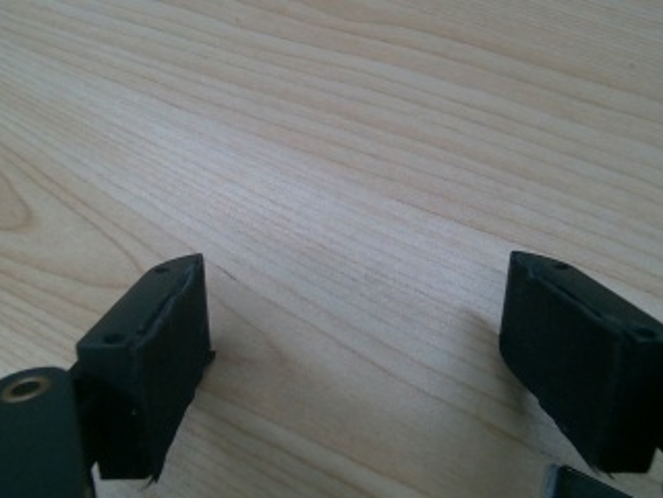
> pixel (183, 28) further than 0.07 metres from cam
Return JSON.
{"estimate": true}
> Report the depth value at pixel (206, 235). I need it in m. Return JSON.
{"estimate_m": 0.121}
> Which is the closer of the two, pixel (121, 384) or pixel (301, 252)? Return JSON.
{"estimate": "pixel (121, 384)"}
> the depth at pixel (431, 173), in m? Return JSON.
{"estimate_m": 0.134}
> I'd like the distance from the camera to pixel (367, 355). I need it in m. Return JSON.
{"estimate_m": 0.106}
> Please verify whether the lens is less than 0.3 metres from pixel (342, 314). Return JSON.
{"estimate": true}
